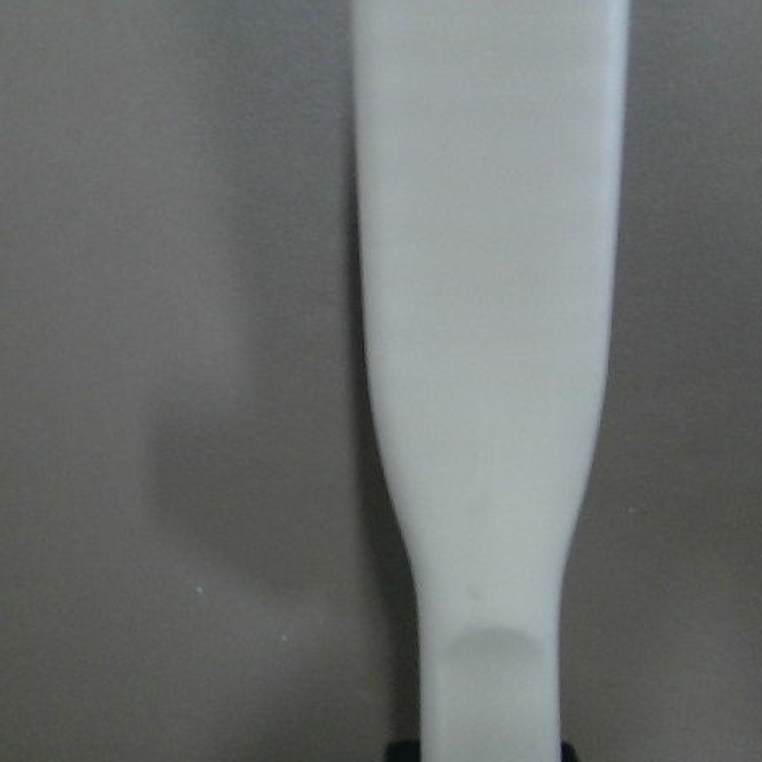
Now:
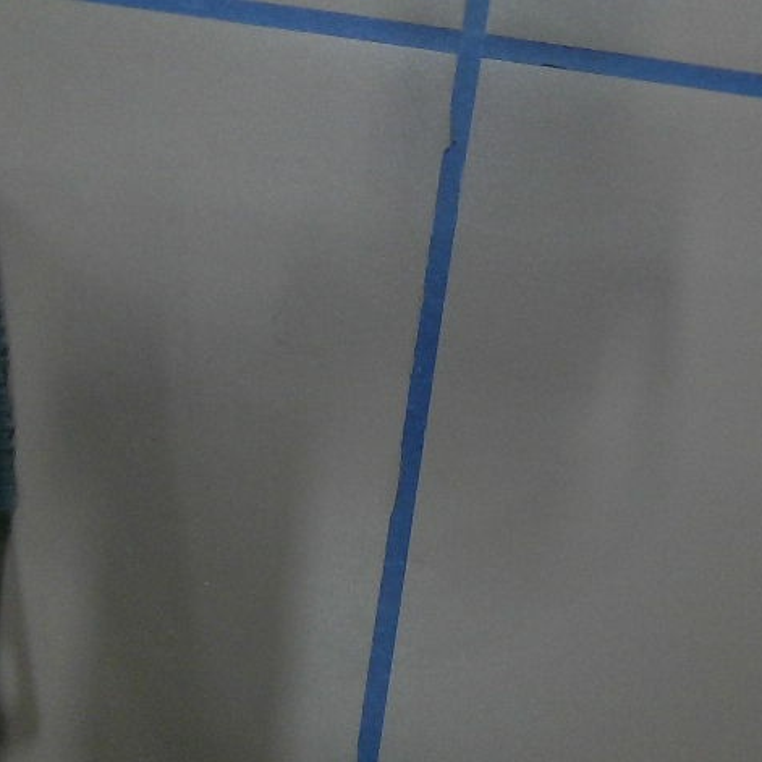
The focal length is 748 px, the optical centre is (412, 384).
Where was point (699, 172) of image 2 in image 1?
out of view
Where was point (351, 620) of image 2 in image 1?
out of view
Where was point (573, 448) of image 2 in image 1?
out of view
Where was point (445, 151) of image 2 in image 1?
out of view
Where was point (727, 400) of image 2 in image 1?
out of view
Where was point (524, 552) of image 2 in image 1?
out of view
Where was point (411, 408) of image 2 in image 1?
out of view
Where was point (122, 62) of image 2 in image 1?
out of view
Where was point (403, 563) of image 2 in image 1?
out of view
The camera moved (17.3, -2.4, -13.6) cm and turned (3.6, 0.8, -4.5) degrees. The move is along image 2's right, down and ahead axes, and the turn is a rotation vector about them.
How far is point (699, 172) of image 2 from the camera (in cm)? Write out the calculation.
Match in image 1: out of view, so can't triangulate
Depth ≈ 32.1 cm
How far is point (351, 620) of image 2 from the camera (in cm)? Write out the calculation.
Match in image 1: out of view, so can't triangulate
Depth ≈ 32.7 cm
